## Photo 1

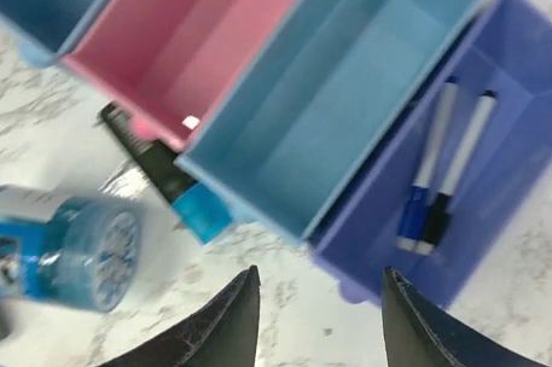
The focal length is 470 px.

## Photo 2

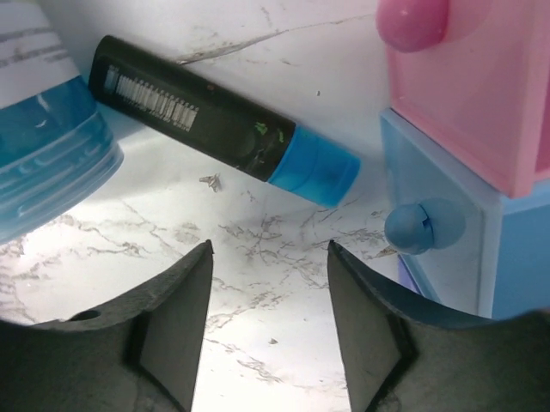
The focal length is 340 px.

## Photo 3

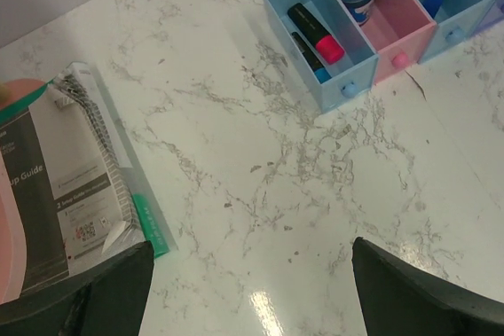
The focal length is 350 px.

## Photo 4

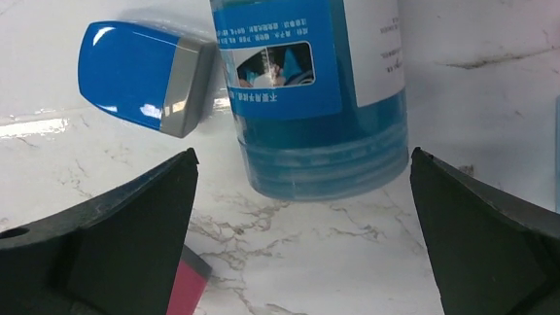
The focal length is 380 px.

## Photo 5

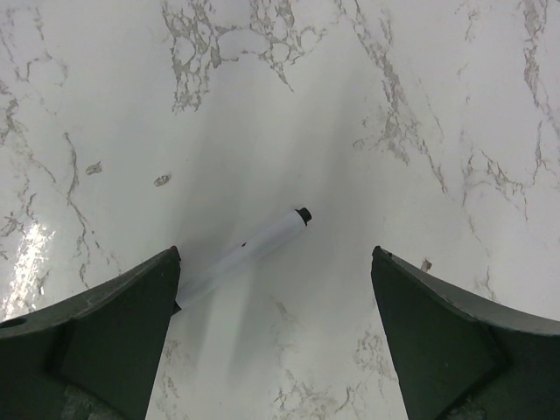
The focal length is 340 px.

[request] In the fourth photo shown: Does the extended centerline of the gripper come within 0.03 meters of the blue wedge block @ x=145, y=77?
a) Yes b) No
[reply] b
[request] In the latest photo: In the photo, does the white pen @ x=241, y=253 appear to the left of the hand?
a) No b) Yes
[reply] b
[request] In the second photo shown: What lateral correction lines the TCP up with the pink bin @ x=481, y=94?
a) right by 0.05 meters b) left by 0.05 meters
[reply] a
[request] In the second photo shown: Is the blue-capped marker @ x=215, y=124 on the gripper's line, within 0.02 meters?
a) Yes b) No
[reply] b
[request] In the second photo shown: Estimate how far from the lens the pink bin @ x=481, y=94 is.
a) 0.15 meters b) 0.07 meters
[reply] b
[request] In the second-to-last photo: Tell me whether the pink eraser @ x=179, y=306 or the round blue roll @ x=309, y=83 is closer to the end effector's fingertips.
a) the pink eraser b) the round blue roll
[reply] b
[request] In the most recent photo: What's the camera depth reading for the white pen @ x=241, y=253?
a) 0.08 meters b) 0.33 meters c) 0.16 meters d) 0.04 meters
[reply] c
